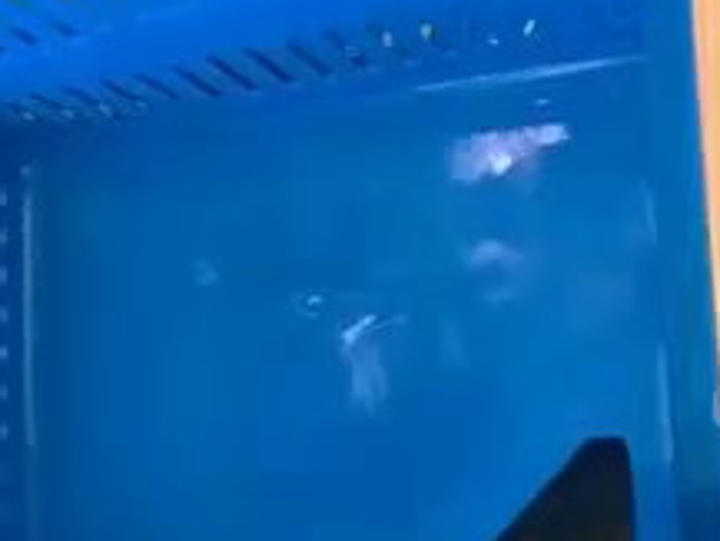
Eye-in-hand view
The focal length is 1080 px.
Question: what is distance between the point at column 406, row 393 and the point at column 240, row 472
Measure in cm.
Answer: Somewhere around 3.5 cm.

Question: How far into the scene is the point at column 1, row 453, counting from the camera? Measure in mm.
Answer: The camera is 215 mm from the point at column 1, row 453.

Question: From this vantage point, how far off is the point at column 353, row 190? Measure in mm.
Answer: 198 mm from the camera.

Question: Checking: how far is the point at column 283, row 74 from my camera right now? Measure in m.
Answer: Close to 0.196 m.

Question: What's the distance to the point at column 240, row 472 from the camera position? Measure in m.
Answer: About 0.202 m from the camera.

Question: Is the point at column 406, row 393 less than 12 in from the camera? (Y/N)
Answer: Y

